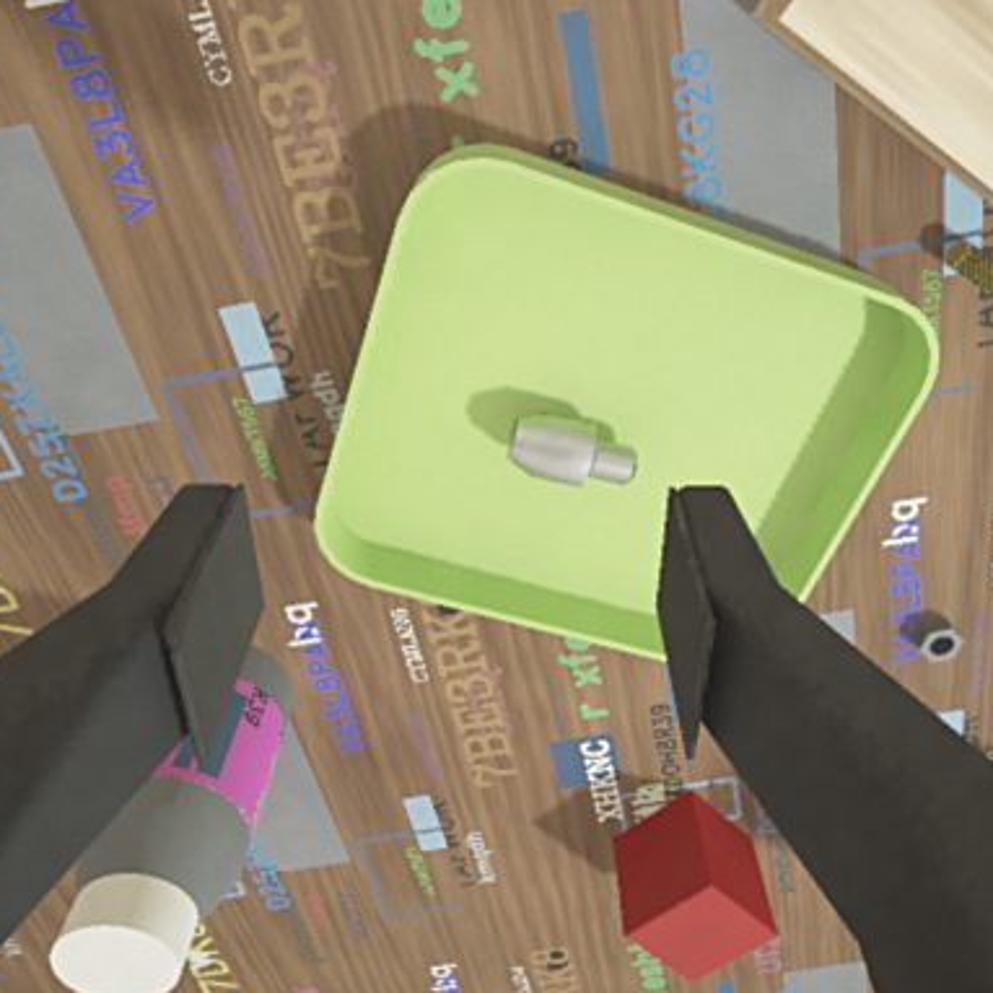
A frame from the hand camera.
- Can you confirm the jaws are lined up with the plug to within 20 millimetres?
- no
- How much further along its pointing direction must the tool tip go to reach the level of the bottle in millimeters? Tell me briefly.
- Something like 36 millimetres.
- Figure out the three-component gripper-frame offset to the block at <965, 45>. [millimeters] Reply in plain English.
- Roughly 105 millimetres to the right, 60 millimetres up and 90 millimetres forward.
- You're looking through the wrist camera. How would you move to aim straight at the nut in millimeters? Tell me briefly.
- About 149 millimetres to the right and 125 millimetres down.
